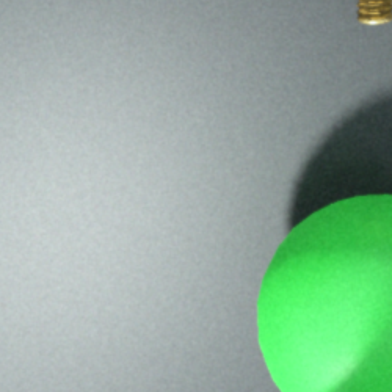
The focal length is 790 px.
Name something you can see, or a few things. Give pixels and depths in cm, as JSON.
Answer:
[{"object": "ball", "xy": [381, 319], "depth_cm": 10.9}]

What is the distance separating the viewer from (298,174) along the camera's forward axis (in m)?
0.139

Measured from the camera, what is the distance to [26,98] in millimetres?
136

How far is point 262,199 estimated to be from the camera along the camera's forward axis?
0.142m

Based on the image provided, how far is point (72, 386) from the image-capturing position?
0.535 feet
